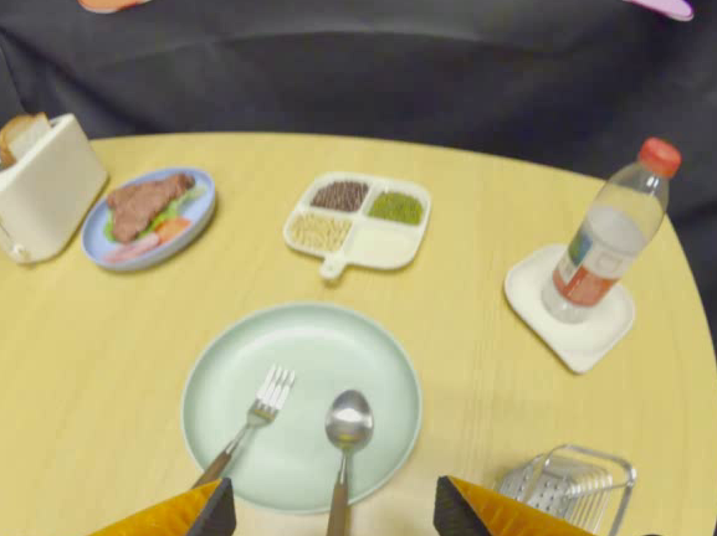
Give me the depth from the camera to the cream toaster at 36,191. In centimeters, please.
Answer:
Around 37.1 cm
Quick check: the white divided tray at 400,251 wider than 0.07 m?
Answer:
Yes
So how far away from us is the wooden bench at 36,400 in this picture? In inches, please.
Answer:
Around 12.9 in
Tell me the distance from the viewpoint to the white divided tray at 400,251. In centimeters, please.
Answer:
Around 43.6 cm
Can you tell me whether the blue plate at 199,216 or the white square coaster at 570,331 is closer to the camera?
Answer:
The white square coaster
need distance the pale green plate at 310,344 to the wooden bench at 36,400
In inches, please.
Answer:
Around 12.5 in
